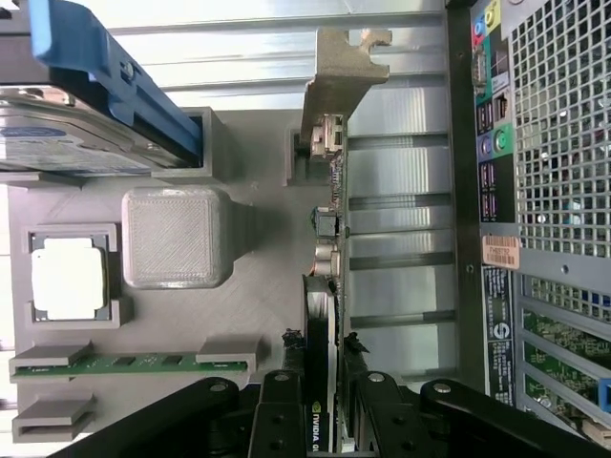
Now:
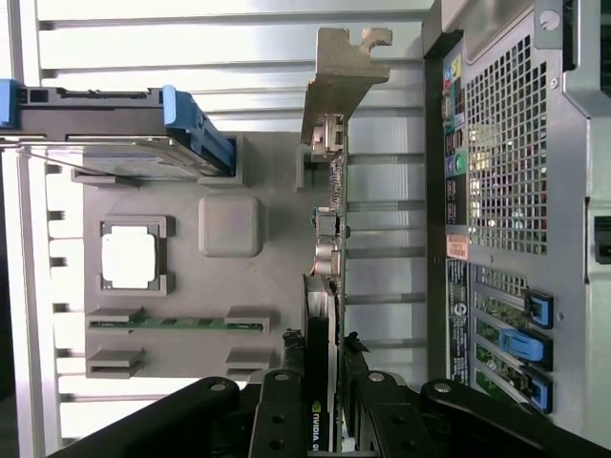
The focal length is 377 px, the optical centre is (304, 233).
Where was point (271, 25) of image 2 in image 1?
out of view
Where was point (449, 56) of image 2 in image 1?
[479, 3]
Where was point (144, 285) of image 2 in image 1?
[90, 315]
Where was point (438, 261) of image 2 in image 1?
[472, 270]
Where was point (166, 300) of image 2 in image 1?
[121, 332]
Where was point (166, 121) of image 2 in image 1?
[36, 52]
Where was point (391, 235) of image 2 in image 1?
[409, 238]
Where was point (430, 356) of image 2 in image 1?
hidden
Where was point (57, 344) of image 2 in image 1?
out of view
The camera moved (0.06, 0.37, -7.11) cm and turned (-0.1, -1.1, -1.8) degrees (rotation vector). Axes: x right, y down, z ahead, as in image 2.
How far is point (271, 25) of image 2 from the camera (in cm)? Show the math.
Match in image 1: out of view, so can't triangulate
Depth by eye ≈ 31.6 cm
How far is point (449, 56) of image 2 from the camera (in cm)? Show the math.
Match in image 1: (479, 3)
Lens distortion: small
With the camera's turn undone = (479, 3) rotated by (0.1, 1.1, 1.8) degrees = (495, 6)
Shift in y = 6 − 56 = -50 px
Pixels from centre = 6 − 233 = -227 px
Depth = (focal length × move down − pixels from centre × move ahead) / shift = (377 × 0.37 − (-227) × (-7.11)) / (-50) = (139.49 − 1613.97) / (-50) = -1474.48 / (-50) = 29.5 cm
